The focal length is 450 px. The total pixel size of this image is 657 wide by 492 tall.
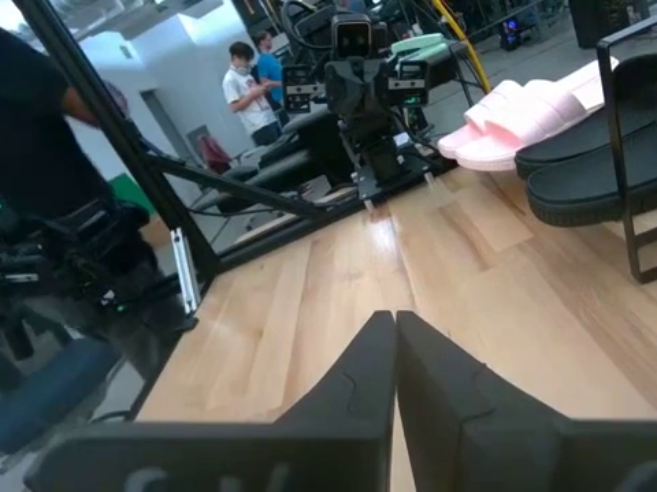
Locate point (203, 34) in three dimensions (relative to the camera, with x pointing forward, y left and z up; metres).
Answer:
(3.731, 1.022, 1.736)

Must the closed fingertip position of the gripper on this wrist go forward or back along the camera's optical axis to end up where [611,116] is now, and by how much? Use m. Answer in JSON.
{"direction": "forward", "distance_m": 0.144}

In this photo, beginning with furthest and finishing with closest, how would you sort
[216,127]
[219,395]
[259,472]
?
[216,127], [219,395], [259,472]

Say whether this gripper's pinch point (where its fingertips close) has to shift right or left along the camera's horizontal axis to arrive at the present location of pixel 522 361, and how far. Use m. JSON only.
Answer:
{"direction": "right", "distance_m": 0.118}

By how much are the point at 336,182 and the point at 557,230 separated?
716 mm

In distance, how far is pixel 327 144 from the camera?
108.7 centimetres

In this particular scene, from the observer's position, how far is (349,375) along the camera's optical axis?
7.1 cm

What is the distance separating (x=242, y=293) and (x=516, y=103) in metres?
0.456

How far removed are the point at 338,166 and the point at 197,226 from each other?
0.427m

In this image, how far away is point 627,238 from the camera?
11.61 inches

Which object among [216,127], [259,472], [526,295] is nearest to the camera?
[259,472]

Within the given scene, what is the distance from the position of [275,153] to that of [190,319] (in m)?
0.665

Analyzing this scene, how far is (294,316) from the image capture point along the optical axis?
0.531m

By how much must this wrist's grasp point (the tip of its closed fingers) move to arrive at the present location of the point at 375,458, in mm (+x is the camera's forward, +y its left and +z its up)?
(-72, 14, 2)

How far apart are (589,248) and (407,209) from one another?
31.1 centimetres

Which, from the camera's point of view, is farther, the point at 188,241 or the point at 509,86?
the point at 188,241

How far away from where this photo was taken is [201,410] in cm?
45.0

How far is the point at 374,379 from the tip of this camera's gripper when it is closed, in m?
0.039

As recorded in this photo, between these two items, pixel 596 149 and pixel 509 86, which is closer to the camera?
pixel 596 149

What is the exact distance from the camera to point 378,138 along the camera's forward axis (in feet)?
2.351

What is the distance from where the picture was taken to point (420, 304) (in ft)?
1.393

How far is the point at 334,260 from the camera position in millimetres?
621

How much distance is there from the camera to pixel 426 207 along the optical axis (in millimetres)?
629

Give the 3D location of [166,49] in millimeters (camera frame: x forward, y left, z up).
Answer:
(3773, 1334, 1622)

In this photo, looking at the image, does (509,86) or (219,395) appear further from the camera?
(509,86)

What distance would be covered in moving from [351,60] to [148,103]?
3.851m

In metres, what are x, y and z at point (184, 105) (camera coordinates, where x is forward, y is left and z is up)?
(4.007, 1.262, 1.232)
